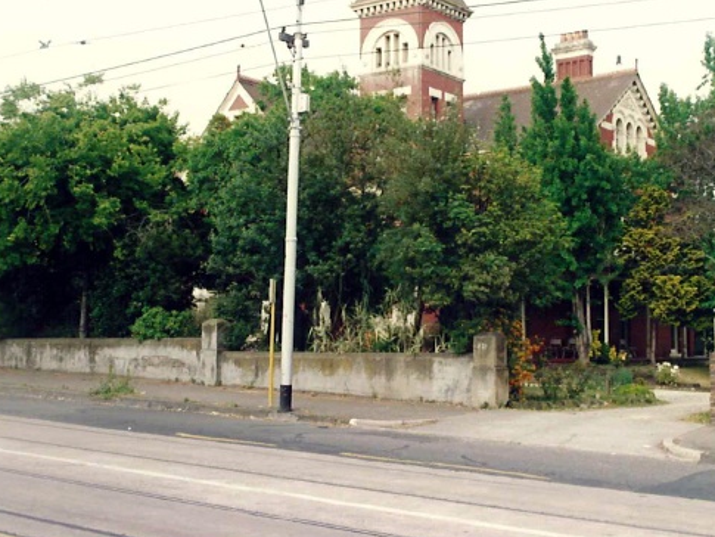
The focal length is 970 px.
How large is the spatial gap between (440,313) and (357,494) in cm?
1168

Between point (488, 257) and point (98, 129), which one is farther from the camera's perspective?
point (98, 129)

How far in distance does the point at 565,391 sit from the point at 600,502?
1120 cm

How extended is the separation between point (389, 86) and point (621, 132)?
11467 mm

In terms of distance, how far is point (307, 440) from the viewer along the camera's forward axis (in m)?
16.0

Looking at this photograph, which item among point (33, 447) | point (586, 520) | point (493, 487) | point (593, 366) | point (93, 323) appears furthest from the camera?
point (593, 366)

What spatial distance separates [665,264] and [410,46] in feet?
63.5

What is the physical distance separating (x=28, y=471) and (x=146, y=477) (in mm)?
1479

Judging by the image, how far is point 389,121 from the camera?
23436mm

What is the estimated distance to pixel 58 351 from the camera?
29.0 meters

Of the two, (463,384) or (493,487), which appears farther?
(463,384)

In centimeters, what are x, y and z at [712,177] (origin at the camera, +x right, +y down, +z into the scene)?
(870, -222, 2351)

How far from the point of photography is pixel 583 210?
3377 cm

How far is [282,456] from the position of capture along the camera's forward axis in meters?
13.8

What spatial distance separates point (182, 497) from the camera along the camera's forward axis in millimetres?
10191

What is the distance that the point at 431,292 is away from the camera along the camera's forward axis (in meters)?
20.9

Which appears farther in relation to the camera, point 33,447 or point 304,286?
point 304,286

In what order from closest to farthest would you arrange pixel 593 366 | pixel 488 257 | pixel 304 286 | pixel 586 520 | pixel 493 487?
pixel 586 520
pixel 493 487
pixel 488 257
pixel 304 286
pixel 593 366

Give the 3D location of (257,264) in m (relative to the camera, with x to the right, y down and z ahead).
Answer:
(-2.50, -0.09, 24.34)

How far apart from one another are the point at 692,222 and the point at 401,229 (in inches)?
437

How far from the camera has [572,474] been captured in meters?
12.9

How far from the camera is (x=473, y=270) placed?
2040cm

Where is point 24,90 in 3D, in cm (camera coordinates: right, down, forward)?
(-994, -530, 2917)
